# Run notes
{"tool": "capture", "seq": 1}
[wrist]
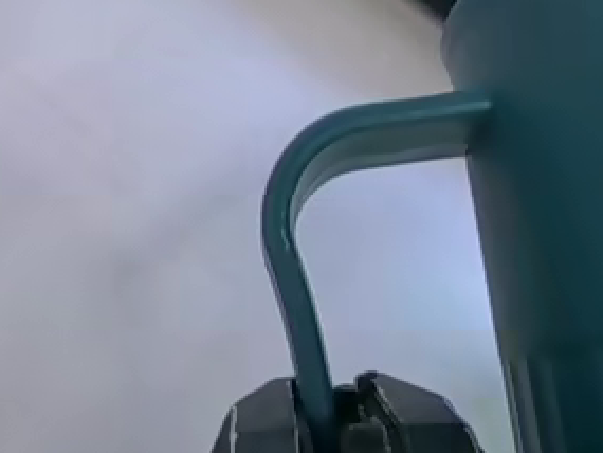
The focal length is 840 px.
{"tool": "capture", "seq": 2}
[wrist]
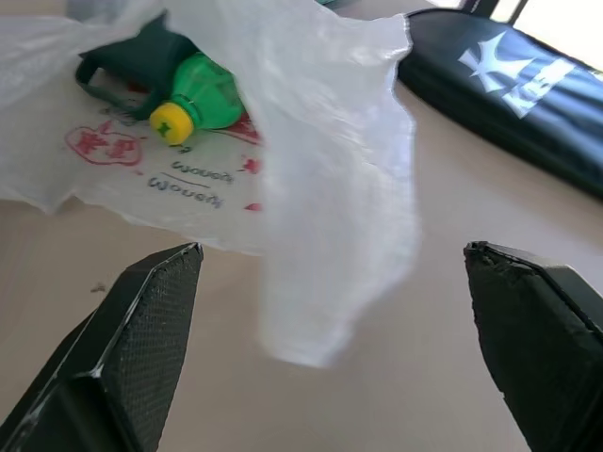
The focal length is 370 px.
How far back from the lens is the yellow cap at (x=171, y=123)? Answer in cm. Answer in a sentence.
In camera coordinates, the yellow cap at (x=171, y=123) has a depth of 26.2 centimeters.
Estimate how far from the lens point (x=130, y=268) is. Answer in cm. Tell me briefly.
In camera coordinates, point (x=130, y=268) has a depth of 7.8 centimeters.
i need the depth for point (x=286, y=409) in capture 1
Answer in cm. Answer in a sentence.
The range from the camera to point (x=286, y=409) in capture 1 is 8.1 centimeters.
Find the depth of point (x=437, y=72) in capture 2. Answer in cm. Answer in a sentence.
Point (x=437, y=72) in capture 2 appears at a camera distance of 41.5 centimeters.
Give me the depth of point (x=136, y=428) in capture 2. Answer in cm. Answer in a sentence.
Measured from the camera, point (x=136, y=428) in capture 2 is 6.3 centimeters away.
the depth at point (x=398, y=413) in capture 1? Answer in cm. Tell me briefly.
Point (x=398, y=413) in capture 1 is at a depth of 8.0 centimeters.
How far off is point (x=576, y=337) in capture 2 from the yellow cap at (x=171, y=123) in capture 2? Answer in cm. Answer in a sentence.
The yellow cap at (x=171, y=123) in capture 2 and point (x=576, y=337) in capture 2 are 25.9 centimeters apart.
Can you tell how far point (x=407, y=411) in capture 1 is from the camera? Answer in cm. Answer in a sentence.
The image puts point (x=407, y=411) in capture 1 at a depth of 8.1 centimeters.
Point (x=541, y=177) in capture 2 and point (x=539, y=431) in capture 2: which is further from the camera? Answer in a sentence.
Of point (x=541, y=177) in capture 2 and point (x=539, y=431) in capture 2, the more distant from the viewpoint is point (x=541, y=177) in capture 2.
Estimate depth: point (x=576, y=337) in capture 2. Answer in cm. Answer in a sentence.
Point (x=576, y=337) in capture 2 has a depth from the camera of 6.1 centimeters.
